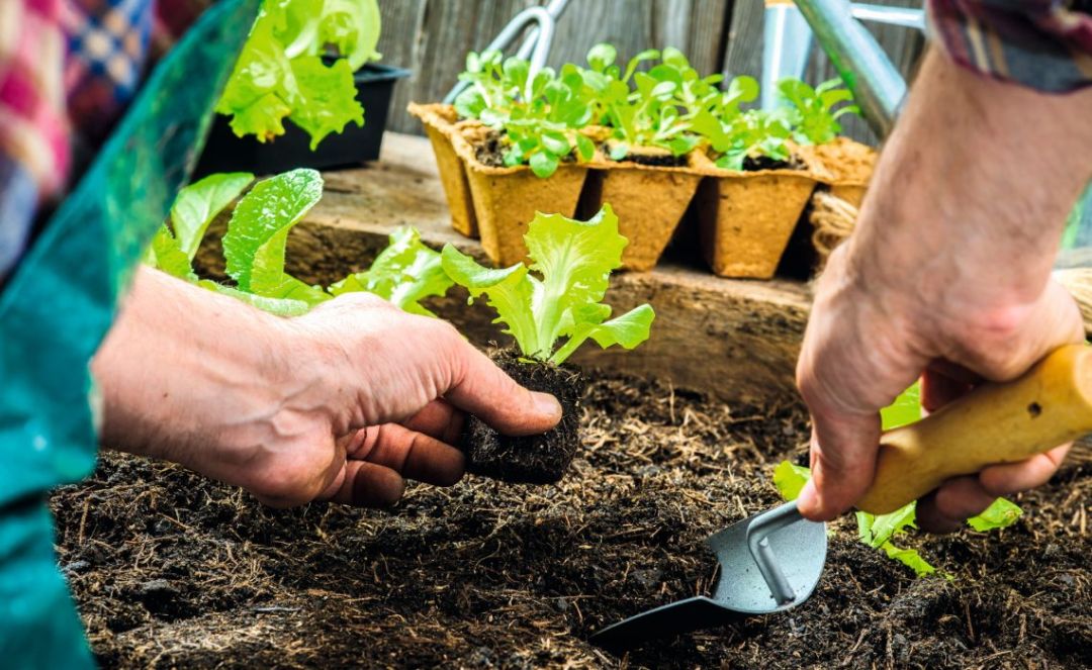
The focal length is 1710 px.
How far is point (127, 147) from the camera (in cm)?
59.5
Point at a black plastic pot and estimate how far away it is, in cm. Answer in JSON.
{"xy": [299, 140], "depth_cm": 116.8}
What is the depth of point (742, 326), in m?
1.061
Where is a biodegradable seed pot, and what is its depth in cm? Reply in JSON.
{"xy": [513, 195], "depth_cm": 102.8}
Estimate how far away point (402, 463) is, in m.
0.863
